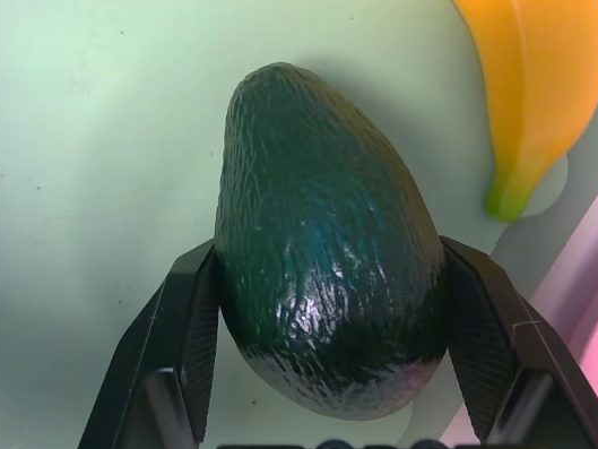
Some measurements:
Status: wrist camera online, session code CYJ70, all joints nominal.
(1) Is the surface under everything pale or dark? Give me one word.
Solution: Pale
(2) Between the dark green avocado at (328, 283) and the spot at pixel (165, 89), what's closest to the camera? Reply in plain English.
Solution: The dark green avocado at (328, 283) is closer to the camera.
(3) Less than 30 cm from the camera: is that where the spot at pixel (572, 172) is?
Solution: yes
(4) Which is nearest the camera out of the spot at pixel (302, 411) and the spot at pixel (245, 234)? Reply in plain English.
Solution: the spot at pixel (245, 234)
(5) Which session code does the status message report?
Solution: The session code is CYJ70.
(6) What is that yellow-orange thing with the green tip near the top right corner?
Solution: It looks like a banana, possibly a toy one.
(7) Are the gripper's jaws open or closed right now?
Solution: The jaws are open, spread to either side of a large object.
